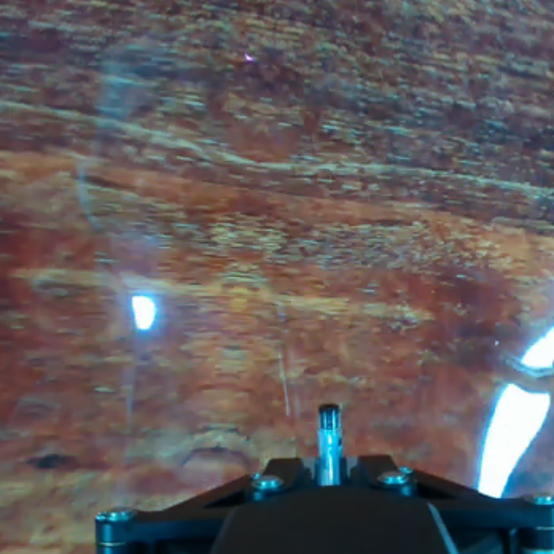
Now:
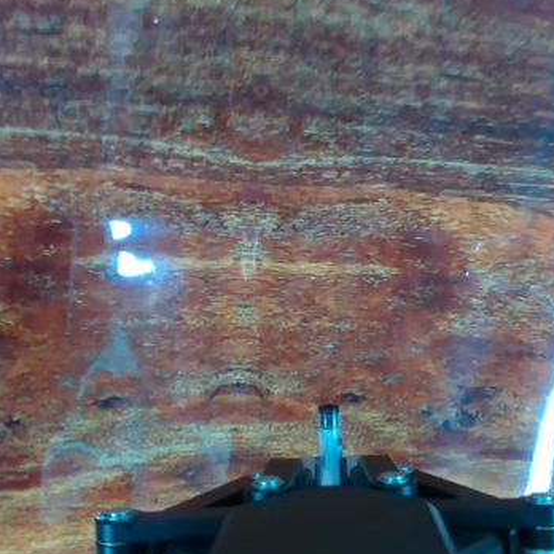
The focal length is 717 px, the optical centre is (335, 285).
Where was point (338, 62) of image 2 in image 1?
[371, 41]
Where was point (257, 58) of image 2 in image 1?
[267, 26]
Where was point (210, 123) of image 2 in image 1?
[202, 106]
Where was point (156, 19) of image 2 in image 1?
out of view
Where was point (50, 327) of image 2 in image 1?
out of view
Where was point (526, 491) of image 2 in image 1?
out of view
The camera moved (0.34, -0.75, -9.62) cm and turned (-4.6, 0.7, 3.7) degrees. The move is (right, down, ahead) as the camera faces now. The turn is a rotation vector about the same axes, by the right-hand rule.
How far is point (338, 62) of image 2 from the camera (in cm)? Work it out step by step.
In image 1: (371, 41)
Lens distortion: small
Corrected for the turn = (371, 41) rotated by (4.6, -0.7, -3.7) degrees = (345, -27)
Parallax in y = -27 - 62 = -89 px
Pixels from centre = -27 - 285 = -312 px
Depth = (focal length * move down - pixels from centre * move ahead) / parallax = (717 * (-0.75) - (-312) * (-9.62)) / (-89) = (-537.75 - 3001.44) / (-89) = -3539.19 / (-89) = 39.8 cm
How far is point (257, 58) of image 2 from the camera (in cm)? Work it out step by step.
In image 1: (267, 26)
Lens distortion: small
Corrected for the turn = (267, 26) rotated by (4.6, -0.7, -3.7) degrees = (237, -36)
Parallax in y = -36 - 58 = -94 px
Pixels from centre = -36 - 285 = -321 px
Depth = (focal length * move down - pixels from centre * move ahead) / parallax = (717 * (-0.75) - (-321) * (-9.62)) / (-94) = (-537.75 - 3088.02) / (-94) = -3625.77 / (-94) = 38.6 cm
